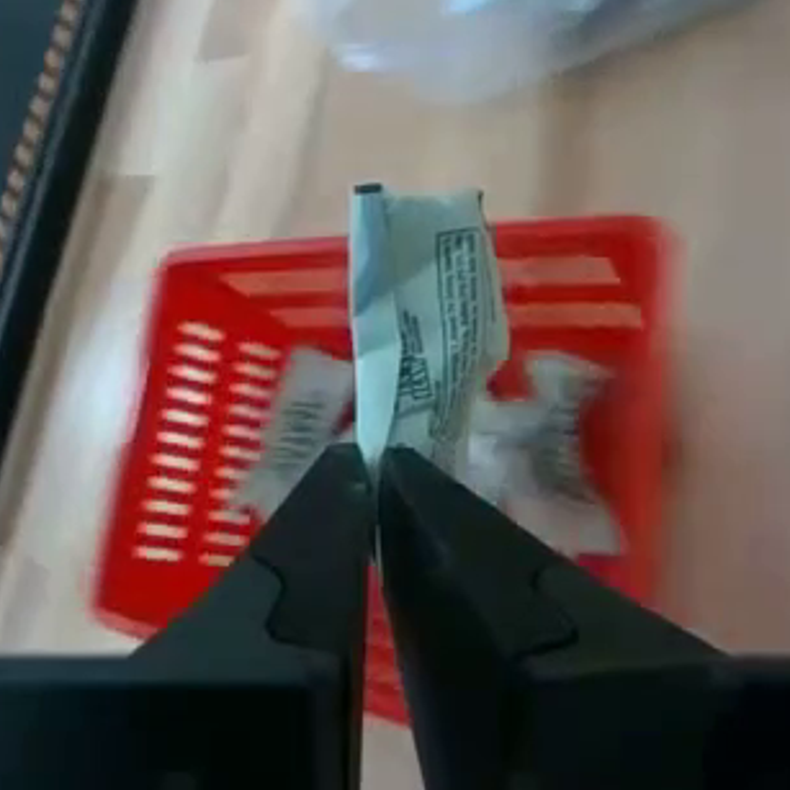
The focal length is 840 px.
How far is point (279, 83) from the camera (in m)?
0.332
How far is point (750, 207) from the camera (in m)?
0.216
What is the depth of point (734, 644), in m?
0.193
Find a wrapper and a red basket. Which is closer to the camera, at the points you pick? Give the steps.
Wrapper: pixel (420, 312), depth ≈ 11.7 cm
Red basket: pixel (202, 418), depth ≈ 26.5 cm
Comparison: 11.7 < 26.5
Closer to the camera: wrapper
